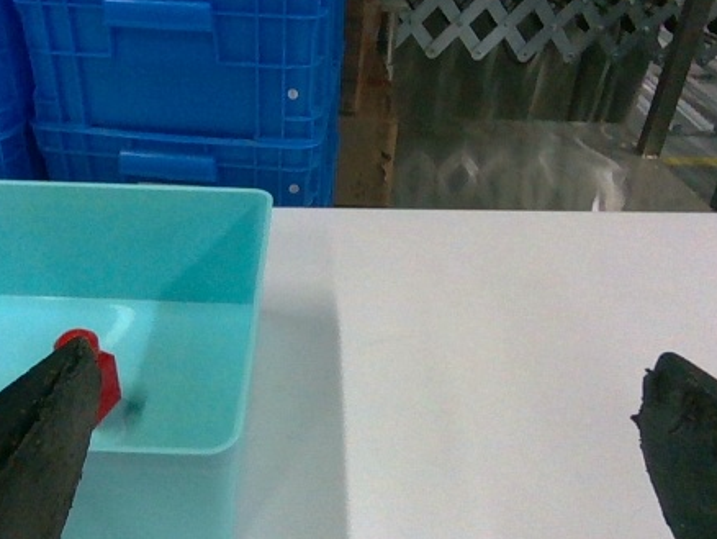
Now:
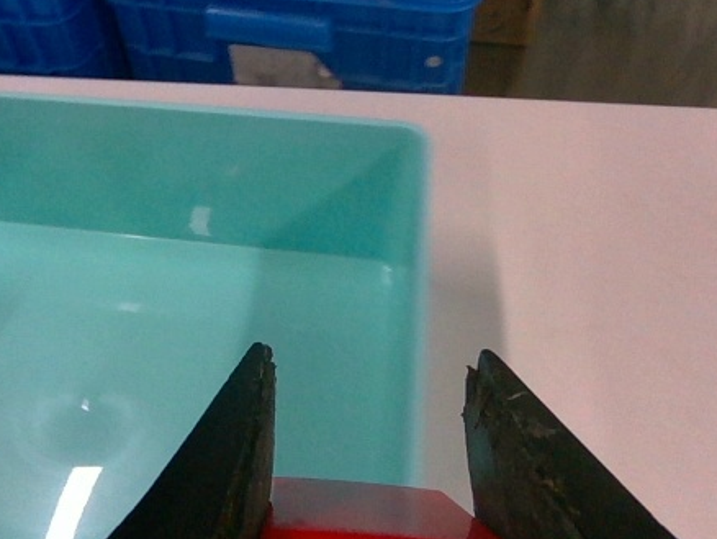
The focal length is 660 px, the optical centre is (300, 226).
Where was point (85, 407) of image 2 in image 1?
hidden
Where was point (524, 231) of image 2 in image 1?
[356, 287]
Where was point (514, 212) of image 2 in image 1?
[349, 276]
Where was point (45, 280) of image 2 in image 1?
out of view
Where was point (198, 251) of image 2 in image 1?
[109, 305]
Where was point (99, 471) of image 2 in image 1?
hidden
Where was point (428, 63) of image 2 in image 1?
[289, 190]
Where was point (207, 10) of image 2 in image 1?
[120, 153]
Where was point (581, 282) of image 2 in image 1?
[396, 315]
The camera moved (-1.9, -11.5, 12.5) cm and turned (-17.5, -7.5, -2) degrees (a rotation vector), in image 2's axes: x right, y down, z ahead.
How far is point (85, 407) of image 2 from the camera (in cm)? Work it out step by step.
In image 1: hidden, so can't triangulate
Depth ≈ 32.8 cm
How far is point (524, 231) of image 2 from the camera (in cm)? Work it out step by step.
In image 1: (356, 287)
Lens distortion: small
With the camera's turn undone = (356, 287) rotated by (17.5, 7.5, 2) degrees = (448, 86)
Shift in y = 86 − 231 = -145 px
Pixels from centre = 86 − 226 = -140 px
Depth = (focal length × move down − pixels from centre × move ahead) / shift = (660 × (-11.5) − (-140) × 12.5) / (-145) = (-7590 − (-1750)) / (-145) = -5840 / (-145) = 40.3 cm
